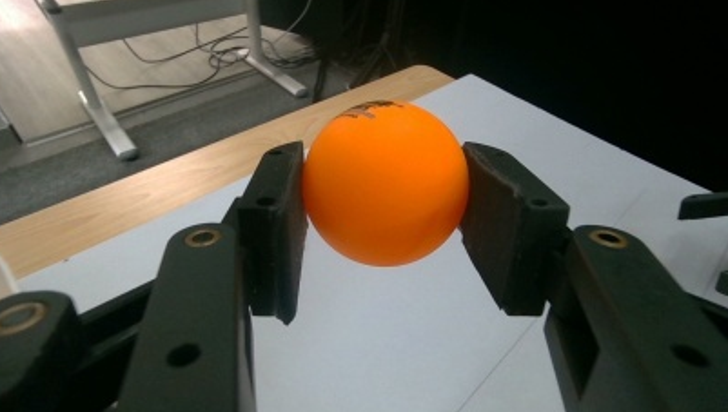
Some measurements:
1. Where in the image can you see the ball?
(385, 182)
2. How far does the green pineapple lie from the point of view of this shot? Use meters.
No green pineapple in view, so I can't say.
